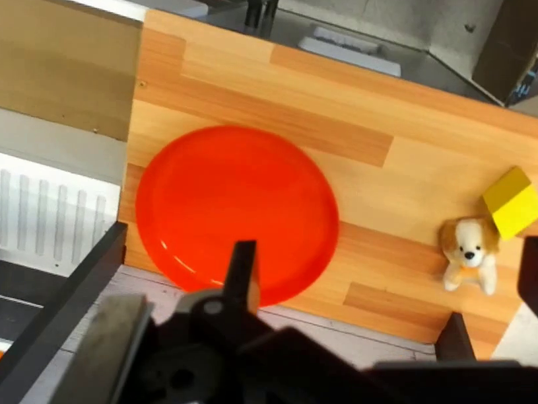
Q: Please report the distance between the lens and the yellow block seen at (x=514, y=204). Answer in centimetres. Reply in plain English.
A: Along the camera's viewing axis, the yellow block seen at (x=514, y=204) is 39.6 cm out.
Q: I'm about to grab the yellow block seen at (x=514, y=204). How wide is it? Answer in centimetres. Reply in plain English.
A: From the image, the width of the yellow block seen at (x=514, y=204) is estimated at 3.8 cm.
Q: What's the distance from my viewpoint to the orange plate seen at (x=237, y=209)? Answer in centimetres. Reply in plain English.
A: The orange plate seen at (x=237, y=209) has a depth from the camera of 45.4 cm.
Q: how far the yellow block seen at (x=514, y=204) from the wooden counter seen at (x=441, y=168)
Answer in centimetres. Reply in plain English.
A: The Euclidean distance from the yellow block seen at (x=514, y=204) to the wooden counter seen at (x=441, y=168) measures 6.6 cm.
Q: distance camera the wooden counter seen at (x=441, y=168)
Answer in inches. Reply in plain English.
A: The wooden counter seen at (x=441, y=168) appears at a camera distance of 16.7 in.
